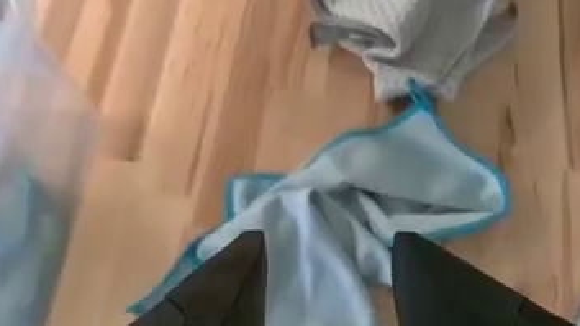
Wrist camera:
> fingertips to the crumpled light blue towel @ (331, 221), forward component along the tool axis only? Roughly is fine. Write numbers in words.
twenty-one centimetres
